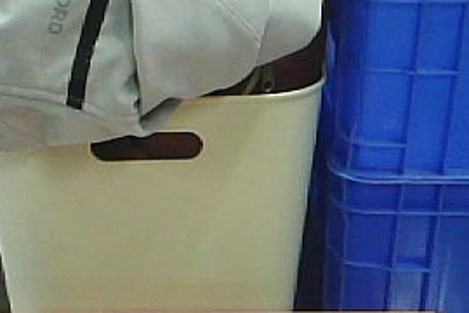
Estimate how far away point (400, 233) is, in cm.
64.4
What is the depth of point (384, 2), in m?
0.565
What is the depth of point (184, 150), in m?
0.602
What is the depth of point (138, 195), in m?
0.610
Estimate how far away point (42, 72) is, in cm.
47.4
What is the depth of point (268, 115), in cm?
58.5
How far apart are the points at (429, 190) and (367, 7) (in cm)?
14.4
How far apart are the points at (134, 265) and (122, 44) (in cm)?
21.3
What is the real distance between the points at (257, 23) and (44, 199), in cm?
20.8
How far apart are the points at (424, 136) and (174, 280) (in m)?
0.211
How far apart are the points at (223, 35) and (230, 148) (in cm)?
12.4
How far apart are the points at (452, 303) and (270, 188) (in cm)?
18.3
